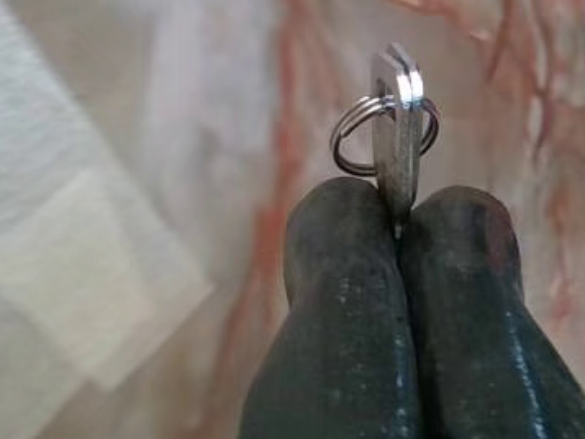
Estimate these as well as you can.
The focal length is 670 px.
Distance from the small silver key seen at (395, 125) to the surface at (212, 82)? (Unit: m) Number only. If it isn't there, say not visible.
0.083
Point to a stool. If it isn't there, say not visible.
not visible
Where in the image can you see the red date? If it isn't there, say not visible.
not visible
